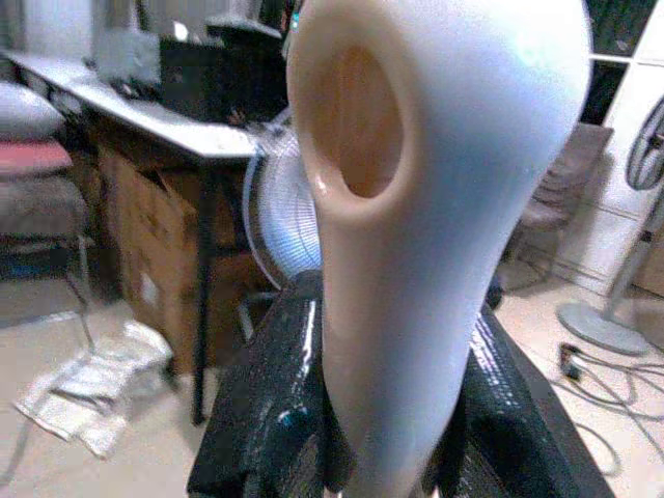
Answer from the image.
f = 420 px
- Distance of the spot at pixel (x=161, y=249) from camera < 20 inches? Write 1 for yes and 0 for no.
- 0
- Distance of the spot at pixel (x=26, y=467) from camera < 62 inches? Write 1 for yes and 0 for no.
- 1
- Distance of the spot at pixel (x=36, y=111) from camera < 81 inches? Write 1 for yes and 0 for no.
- 1
